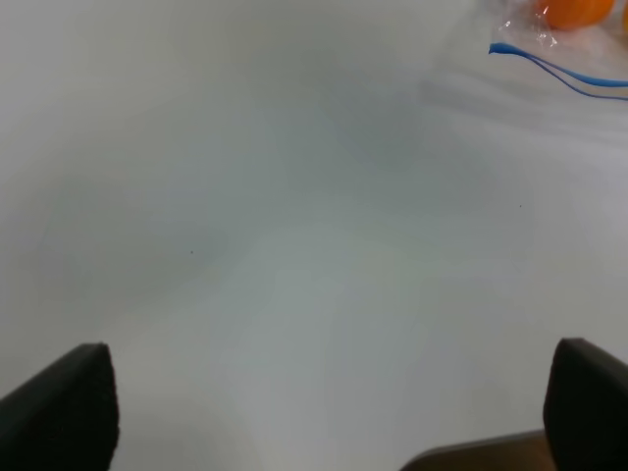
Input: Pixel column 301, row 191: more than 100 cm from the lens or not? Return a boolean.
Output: false
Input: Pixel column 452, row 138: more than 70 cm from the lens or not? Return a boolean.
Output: false
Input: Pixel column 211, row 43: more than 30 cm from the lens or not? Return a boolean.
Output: true
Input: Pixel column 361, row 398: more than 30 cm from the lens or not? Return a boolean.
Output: true
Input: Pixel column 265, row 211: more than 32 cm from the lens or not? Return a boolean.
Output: true
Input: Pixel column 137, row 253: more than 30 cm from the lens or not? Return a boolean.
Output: true
